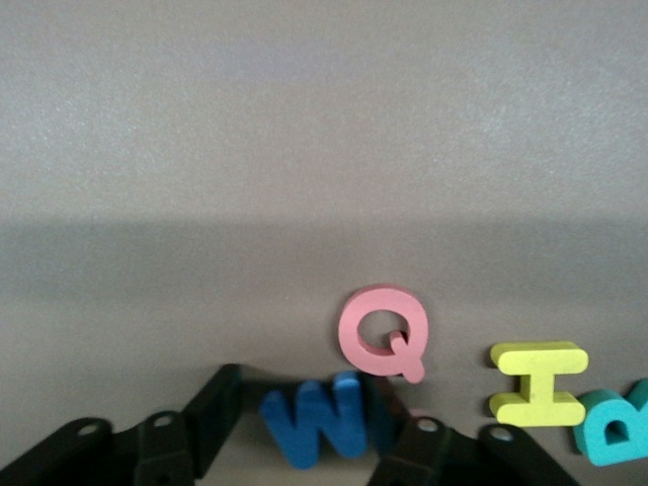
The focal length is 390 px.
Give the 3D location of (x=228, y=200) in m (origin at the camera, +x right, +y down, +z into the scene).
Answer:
(-0.036, -0.017, 0.142)

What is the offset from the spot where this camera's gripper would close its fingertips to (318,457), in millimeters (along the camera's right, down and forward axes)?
(7, 21, -9)

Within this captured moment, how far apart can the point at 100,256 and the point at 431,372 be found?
0.132 m

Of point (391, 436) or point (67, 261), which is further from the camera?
point (67, 261)

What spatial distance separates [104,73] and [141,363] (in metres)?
0.108

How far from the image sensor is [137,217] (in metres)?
0.144

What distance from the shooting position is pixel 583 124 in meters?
0.134

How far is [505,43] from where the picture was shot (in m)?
0.131

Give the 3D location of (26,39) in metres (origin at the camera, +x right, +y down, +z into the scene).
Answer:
(-0.104, -0.072, 0.136)

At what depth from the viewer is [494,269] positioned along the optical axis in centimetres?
14.3

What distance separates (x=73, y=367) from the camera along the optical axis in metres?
0.153

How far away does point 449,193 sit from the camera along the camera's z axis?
0.139m

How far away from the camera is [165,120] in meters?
0.138

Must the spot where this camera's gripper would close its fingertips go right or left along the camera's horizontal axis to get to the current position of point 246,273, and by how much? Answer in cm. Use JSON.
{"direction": "left", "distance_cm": 2.0}

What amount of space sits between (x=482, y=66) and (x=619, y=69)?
0.150 feet

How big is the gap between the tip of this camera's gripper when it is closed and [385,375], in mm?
41

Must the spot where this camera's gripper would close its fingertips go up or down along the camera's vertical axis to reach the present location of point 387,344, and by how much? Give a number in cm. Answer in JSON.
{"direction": "up", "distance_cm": 2.5}

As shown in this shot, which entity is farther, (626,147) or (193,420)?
(626,147)

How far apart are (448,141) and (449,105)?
12 mm

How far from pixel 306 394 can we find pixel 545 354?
8.7 cm

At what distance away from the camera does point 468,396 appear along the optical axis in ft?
0.492

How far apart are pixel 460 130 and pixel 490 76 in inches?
0.80

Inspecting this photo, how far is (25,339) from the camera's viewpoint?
15.2 centimetres

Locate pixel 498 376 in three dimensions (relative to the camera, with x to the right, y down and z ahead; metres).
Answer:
(0.065, 0.049, 0.149)

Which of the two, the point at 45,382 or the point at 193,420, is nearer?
the point at 193,420
